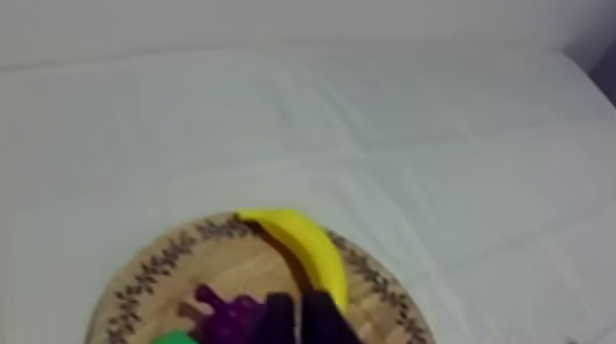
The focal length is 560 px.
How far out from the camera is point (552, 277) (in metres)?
0.670

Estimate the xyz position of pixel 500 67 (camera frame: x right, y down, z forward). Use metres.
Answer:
(0.390, -0.215, 1.063)

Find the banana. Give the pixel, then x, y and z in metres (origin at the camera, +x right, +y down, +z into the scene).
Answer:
(305, 251), at (-0.003, 0.075, 0.519)

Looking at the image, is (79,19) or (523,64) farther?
(523,64)

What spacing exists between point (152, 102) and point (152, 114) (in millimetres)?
23

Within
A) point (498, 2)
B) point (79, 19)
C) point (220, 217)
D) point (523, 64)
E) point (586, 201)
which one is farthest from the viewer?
point (523, 64)

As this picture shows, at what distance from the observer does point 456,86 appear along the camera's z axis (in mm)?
938

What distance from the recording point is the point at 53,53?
62.5cm

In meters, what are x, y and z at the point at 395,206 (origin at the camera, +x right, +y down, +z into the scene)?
(0.107, 0.041, 0.673)

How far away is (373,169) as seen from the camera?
0.707m

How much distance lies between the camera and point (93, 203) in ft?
1.742

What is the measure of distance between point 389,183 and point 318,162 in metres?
0.095

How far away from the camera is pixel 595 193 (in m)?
0.856

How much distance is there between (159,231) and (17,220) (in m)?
0.144

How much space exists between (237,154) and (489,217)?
1.118 ft

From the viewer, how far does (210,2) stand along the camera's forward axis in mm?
695

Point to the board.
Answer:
(388, 333)

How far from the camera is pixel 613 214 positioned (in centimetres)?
83.3

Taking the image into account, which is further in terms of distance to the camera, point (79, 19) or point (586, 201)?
point (586, 201)
